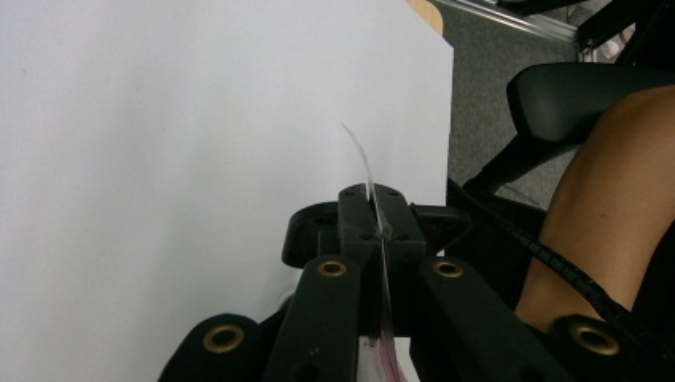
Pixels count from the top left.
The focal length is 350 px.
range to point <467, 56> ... 1195 mm.
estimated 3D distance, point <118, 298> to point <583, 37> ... 1638 mm.
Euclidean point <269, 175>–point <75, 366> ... 184 mm.
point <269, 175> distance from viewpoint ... 282 mm.
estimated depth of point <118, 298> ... 241 mm.
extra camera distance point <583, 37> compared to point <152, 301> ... 1042 mm.
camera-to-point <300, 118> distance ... 297 mm.
